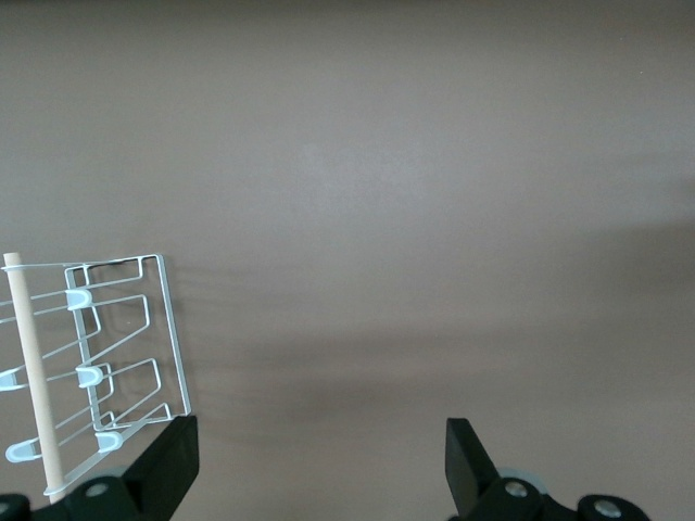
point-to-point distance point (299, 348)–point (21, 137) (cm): 48
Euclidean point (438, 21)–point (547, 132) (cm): 21
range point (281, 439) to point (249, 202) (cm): 33
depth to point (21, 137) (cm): 57
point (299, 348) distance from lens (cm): 58
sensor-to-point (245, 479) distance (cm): 59
